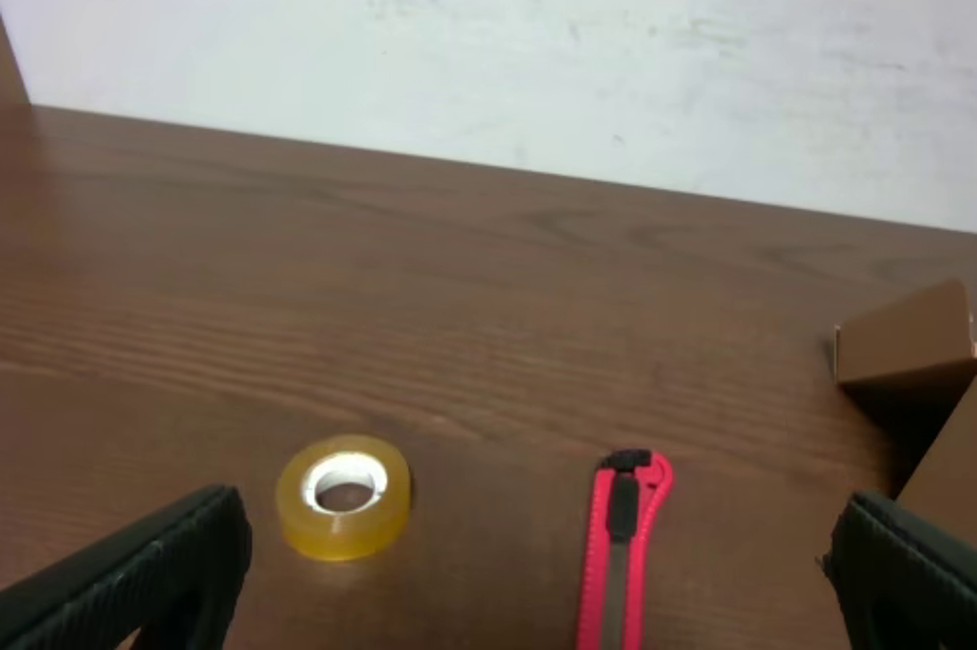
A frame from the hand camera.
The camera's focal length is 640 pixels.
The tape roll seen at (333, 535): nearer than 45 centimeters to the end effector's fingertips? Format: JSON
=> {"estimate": true}
